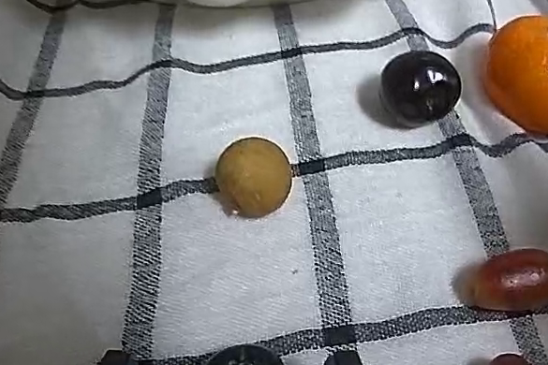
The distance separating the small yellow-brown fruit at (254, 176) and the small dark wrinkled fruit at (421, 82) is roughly 6.9 cm.
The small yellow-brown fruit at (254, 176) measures 2.2 cm across.
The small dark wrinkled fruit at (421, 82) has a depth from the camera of 18.3 cm.
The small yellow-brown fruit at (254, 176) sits 16.3 cm from the camera.
